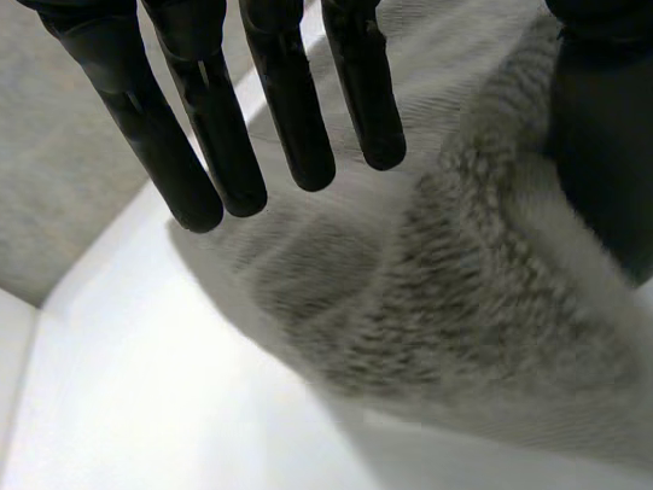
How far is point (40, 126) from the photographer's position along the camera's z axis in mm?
579

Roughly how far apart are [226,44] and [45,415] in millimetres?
490

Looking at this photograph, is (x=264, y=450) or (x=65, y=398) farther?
(x=65, y=398)

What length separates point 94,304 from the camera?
1.554 ft

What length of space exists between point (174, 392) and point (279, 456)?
0.104 m

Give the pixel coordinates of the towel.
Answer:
(465, 310)

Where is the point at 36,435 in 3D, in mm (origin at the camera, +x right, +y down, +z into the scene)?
(-221, 146, 366)

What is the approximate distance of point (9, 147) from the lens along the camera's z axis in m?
0.573

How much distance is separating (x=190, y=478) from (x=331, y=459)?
0.084m

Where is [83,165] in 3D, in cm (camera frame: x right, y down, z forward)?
(-30.7, -10.0, 61.1)

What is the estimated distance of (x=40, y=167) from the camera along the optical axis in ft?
1.941

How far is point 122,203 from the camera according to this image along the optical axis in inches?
25.24

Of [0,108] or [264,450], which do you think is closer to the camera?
[264,450]

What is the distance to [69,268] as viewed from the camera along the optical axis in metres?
0.636

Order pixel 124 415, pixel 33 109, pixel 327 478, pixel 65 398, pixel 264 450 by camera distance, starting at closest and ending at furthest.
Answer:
pixel 327 478, pixel 264 450, pixel 124 415, pixel 65 398, pixel 33 109

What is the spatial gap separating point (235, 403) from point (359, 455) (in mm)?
84

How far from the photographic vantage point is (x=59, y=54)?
0.567 meters

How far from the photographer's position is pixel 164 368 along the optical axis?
0.302 meters
